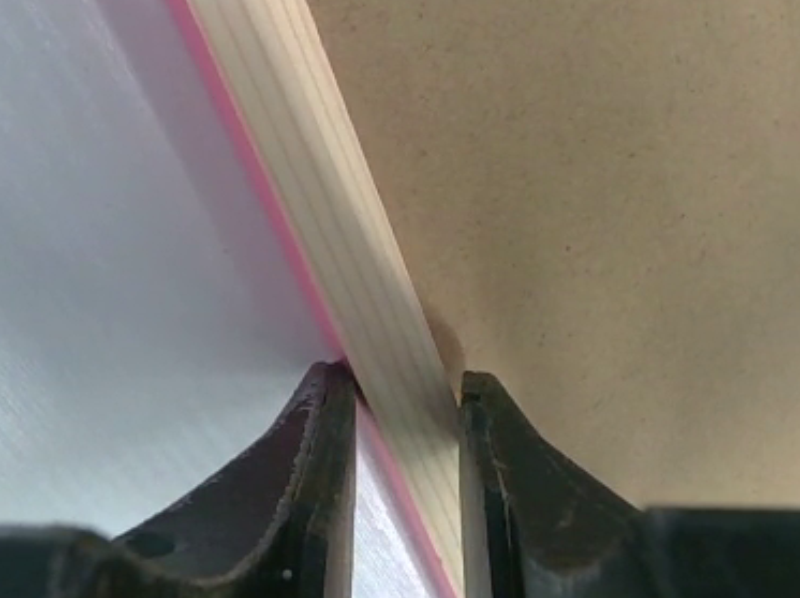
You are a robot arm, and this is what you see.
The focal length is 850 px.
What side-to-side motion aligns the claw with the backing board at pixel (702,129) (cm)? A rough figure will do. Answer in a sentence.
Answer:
Laterally, the backing board at pixel (702,129) lies away from the gripper tips by 6 centimetres to the right.
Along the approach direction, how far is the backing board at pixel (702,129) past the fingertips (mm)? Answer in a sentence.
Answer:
The fingertips would draw even with the backing board at pixel (702,129) after a forward move of 44 millimetres.
